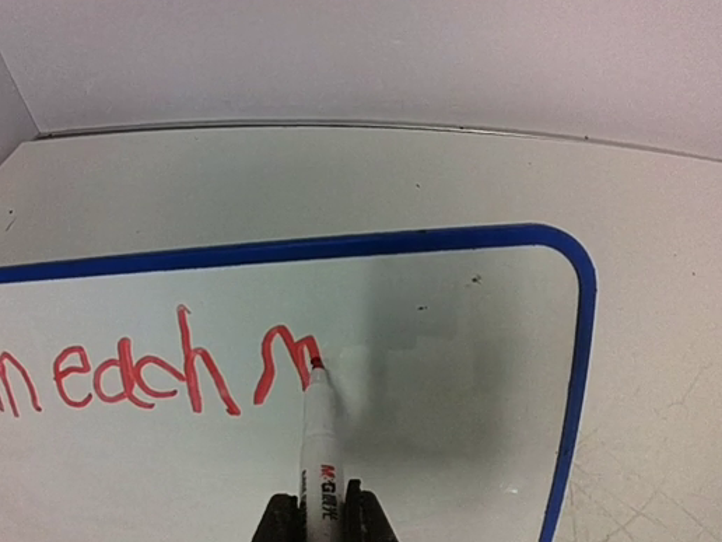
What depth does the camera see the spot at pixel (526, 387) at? 5.6 in.
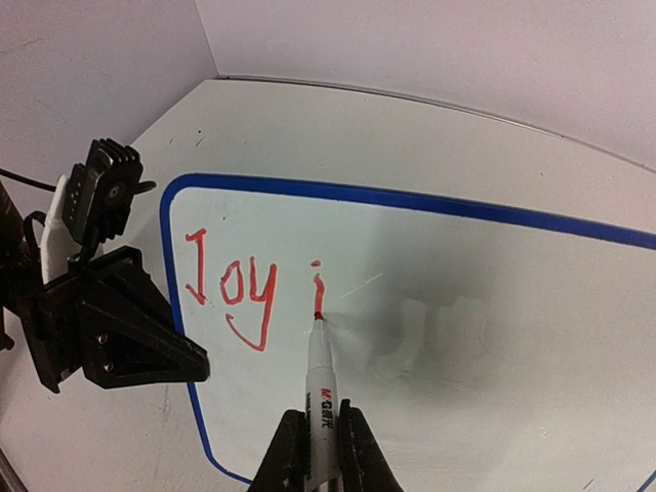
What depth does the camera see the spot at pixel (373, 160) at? 17.0 in.
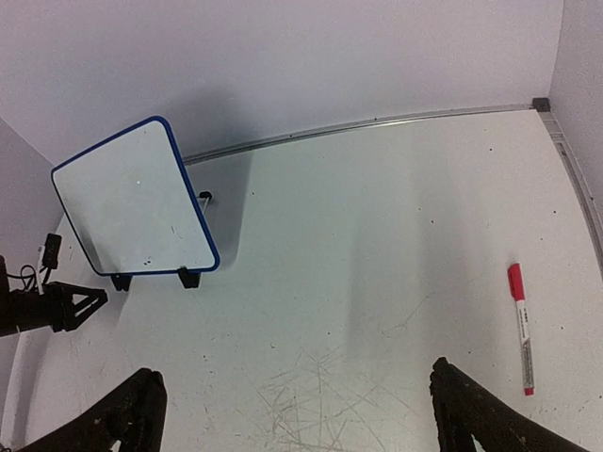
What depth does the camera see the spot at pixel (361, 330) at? 13.4 in.
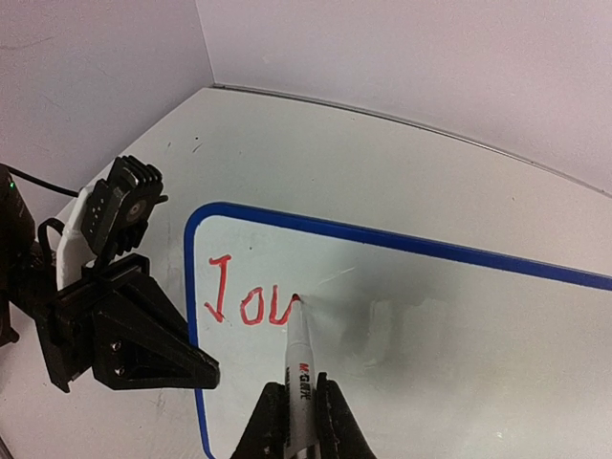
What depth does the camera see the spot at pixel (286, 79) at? 24.7 in.
